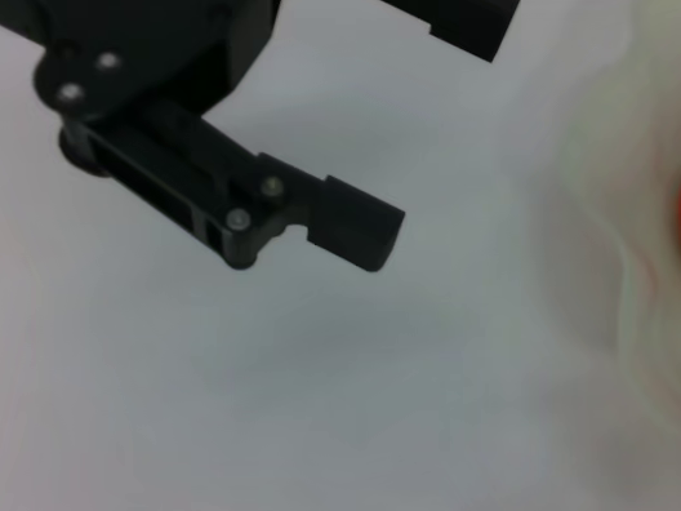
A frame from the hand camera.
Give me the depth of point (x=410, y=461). About 24.6 cm.
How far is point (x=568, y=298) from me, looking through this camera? About 27.2 cm.
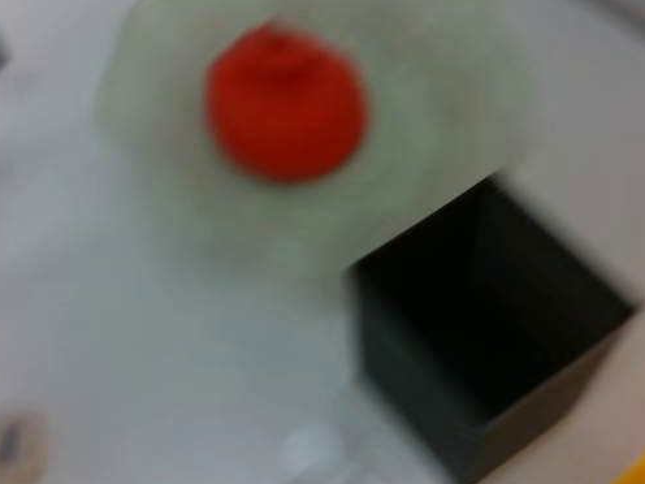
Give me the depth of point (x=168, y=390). About 37.2 cm.
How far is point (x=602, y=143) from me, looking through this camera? About 42.9 cm.
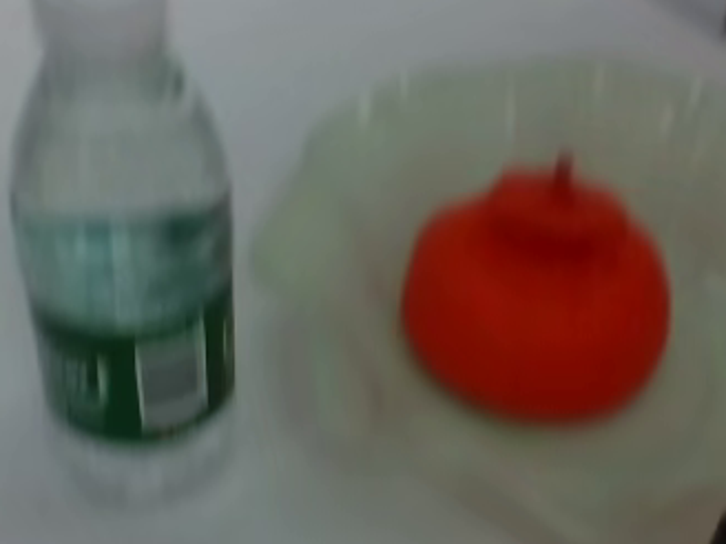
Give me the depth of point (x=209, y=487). About 41.5 cm.
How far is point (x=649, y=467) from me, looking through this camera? About 42.6 cm.
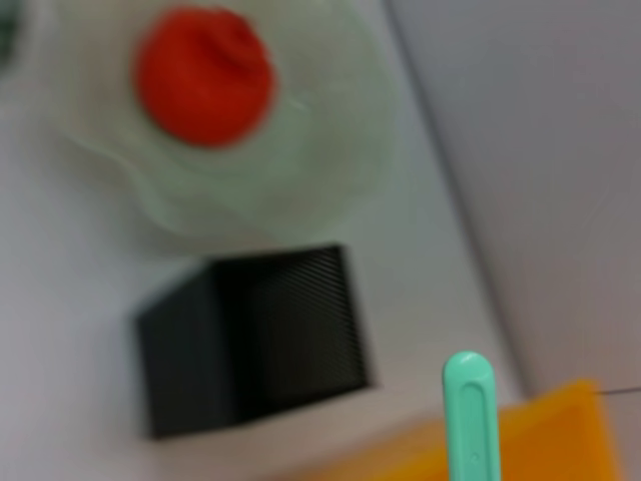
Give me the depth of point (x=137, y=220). About 35.3 cm.
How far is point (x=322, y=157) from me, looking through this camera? About 41.6 cm.
